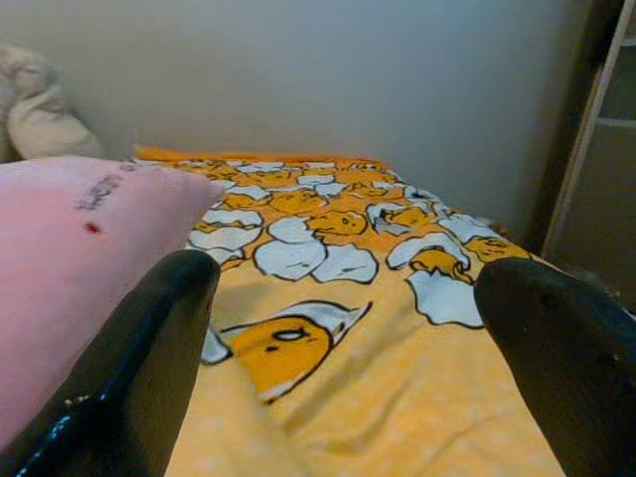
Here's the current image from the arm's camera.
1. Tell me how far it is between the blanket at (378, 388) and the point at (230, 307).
19.7 cm.
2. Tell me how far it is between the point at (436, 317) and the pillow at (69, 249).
35.8 cm.
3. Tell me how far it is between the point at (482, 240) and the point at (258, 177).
60.5 cm.
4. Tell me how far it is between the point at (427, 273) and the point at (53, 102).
111.1 cm.
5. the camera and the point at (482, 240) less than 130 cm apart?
Yes.
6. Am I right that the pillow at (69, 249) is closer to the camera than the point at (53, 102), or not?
Yes.
